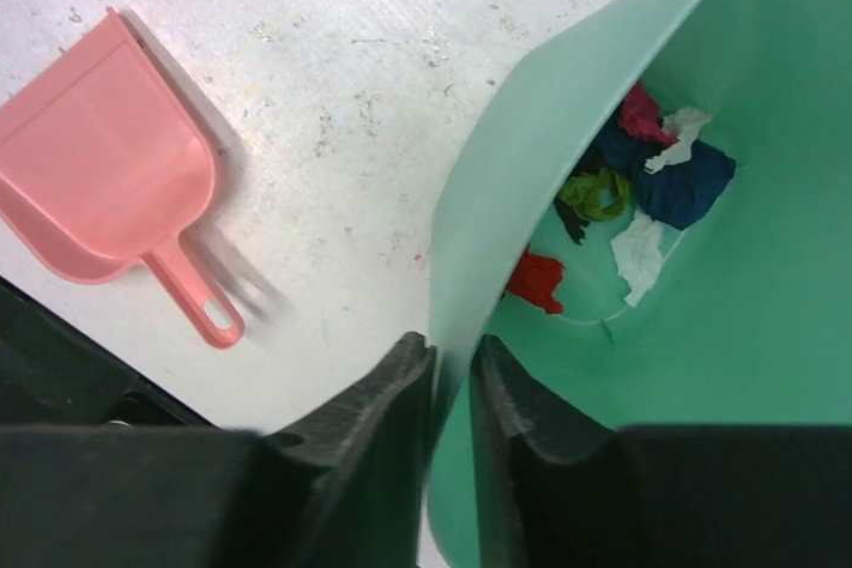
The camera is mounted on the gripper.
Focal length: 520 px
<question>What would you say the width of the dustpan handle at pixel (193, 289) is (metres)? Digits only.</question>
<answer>0.03</answer>
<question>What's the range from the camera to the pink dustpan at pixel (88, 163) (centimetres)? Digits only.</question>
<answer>34</answer>
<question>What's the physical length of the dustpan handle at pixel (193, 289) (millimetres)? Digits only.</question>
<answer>79</answer>
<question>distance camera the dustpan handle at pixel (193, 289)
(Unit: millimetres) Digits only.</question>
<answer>337</answer>
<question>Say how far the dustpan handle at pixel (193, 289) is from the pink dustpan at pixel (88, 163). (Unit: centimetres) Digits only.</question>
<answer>11</answer>
